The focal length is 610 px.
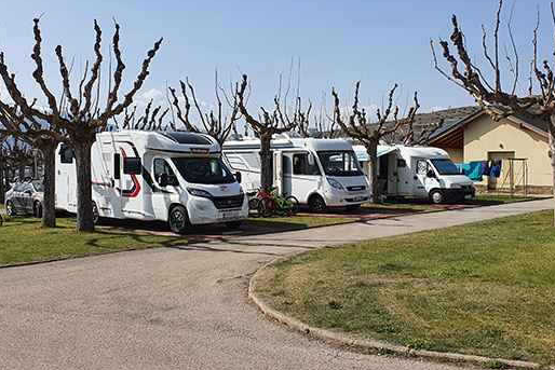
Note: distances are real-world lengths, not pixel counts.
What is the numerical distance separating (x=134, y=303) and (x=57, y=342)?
1.72 meters

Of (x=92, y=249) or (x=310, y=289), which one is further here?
(x=92, y=249)

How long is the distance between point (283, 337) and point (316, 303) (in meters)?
1.20

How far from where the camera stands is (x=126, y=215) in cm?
1651

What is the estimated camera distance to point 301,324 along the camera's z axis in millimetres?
6341

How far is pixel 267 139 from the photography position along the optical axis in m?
21.8

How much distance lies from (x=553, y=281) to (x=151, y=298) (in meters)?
5.27

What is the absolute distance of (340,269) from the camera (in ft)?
30.7

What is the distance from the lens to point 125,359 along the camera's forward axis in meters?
5.40

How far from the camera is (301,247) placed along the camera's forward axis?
12428 mm

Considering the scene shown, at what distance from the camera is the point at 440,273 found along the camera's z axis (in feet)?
28.3

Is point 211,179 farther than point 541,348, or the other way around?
point 211,179

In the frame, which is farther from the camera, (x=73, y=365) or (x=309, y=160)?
(x=309, y=160)

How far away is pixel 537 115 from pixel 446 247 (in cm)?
494

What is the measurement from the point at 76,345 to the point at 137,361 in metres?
0.86

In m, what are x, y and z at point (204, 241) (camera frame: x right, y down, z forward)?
(-1.66, 1.28, 13.92)

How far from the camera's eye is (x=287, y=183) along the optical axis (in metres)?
21.6

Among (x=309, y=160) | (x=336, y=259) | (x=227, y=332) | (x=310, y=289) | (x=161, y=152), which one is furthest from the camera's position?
(x=309, y=160)

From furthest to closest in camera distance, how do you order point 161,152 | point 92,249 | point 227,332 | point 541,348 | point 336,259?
1. point 161,152
2. point 92,249
3. point 336,259
4. point 227,332
5. point 541,348

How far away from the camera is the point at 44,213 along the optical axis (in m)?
16.9

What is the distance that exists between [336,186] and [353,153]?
1.67 m

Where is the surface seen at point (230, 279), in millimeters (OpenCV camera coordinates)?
(-700, 1422, 9129)

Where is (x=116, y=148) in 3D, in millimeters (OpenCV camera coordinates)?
(-4369, -998, 16604)
